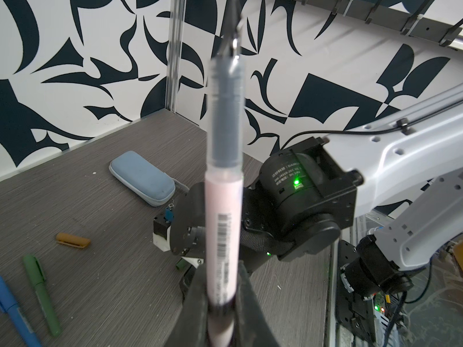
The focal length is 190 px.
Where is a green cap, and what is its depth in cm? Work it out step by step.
Location: (35, 272)
Edges: (26, 254), (40, 283)
Apparent size = √((40 − 26)² + (283 − 254)²) = 32 px
Real size ≈ 5.4 cm
Distance from the camera = focal length × real size / apparent size = 190 × 5.4 / 32 = 32.1 cm
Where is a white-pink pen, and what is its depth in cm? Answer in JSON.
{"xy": [224, 243], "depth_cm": 5.8}
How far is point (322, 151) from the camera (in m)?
0.177
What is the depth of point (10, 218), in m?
0.372
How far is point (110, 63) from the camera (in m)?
0.562
